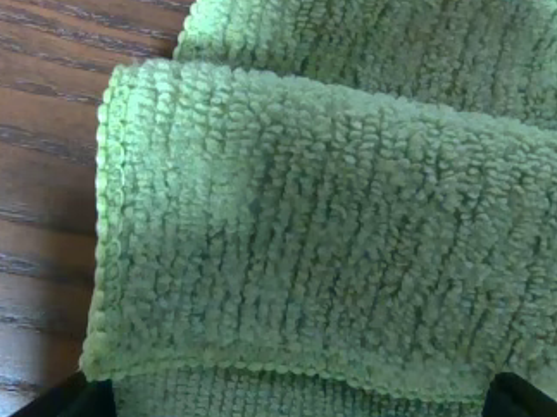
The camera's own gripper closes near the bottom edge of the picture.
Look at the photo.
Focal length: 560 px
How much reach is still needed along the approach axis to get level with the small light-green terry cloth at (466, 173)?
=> 1.3 cm
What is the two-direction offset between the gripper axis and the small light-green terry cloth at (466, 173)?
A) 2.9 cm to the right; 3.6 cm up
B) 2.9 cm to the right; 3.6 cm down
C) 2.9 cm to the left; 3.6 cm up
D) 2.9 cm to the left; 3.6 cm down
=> A
